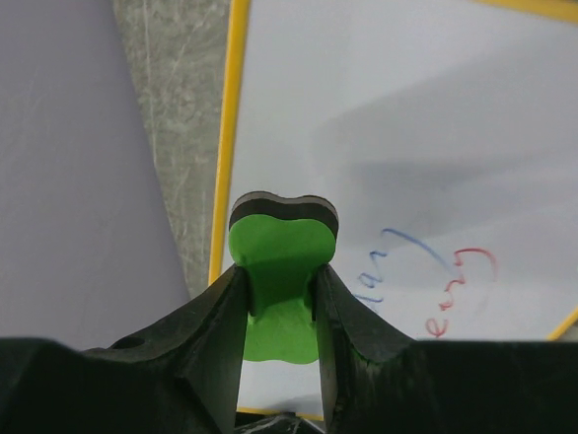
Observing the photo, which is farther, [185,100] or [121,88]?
[121,88]

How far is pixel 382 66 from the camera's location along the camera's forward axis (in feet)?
0.45

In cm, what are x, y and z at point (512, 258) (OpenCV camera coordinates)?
(11.6, 2.2, 19.7)

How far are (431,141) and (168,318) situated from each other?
0.12 meters

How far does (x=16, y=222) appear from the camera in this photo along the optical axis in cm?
51.8

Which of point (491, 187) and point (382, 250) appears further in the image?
point (382, 250)

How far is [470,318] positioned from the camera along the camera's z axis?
231 millimetres

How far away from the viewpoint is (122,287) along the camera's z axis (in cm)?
63.5

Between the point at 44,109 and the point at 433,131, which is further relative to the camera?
the point at 44,109

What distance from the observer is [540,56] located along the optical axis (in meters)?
0.13

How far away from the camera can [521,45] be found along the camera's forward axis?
0.13m

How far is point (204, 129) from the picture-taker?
1.542ft

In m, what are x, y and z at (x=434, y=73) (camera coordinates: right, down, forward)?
(0.052, -0.051, 0.137)

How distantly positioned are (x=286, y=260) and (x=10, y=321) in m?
0.57

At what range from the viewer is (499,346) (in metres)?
0.03

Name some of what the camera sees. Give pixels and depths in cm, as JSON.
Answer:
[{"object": "green eraser", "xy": [280, 253], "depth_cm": 13.2}]

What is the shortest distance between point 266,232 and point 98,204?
0.53 metres

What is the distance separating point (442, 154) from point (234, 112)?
3.39 inches
